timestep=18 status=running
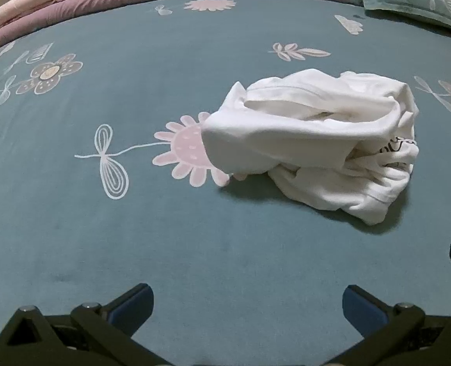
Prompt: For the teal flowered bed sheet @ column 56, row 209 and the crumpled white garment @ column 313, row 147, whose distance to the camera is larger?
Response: The teal flowered bed sheet

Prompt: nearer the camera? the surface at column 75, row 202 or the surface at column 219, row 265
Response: The surface at column 219, row 265

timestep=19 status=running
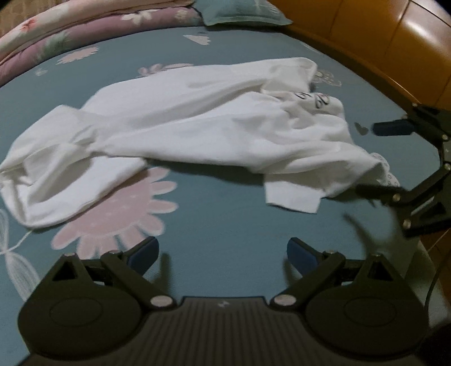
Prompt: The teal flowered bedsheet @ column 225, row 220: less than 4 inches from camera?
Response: No

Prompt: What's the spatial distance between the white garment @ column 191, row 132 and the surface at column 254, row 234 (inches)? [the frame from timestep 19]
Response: Around 4.9 inches

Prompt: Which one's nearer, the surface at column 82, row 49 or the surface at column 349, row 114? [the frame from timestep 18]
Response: The surface at column 349, row 114

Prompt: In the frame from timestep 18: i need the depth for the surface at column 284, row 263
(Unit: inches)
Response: Around 9.9 inches

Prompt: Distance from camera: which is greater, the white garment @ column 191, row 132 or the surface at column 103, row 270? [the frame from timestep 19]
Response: The white garment @ column 191, row 132

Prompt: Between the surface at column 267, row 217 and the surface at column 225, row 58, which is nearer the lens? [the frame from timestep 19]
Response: The surface at column 267, row 217

